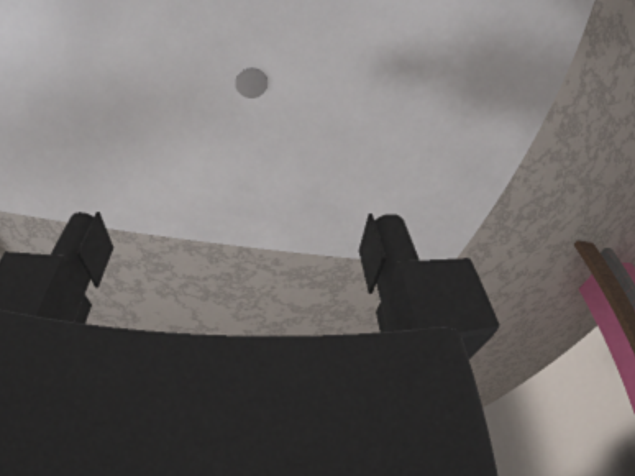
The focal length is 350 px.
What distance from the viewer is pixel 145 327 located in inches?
76.20

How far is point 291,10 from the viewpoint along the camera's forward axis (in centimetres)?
18.1

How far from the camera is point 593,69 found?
1039 millimetres

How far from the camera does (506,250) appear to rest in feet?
5.871

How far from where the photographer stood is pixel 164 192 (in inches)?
10.53

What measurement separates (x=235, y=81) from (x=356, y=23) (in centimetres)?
8.9

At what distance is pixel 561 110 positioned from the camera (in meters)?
1.175

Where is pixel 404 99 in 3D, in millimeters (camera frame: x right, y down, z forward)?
(67, -99, 236)

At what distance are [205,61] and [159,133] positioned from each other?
6.7 centimetres

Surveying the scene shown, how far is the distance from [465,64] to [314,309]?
5.871ft

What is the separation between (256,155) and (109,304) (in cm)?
193.0

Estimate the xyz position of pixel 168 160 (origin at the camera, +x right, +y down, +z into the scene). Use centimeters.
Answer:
(-11.5, -6.0, 24.5)

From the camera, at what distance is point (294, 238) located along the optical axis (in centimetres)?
32.5

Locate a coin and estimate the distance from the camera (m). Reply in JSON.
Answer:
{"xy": [251, 82], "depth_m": 0.211}

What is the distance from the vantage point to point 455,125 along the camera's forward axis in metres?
0.257
